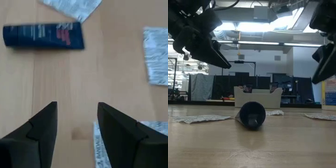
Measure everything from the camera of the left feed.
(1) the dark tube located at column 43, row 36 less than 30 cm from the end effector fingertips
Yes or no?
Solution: Yes
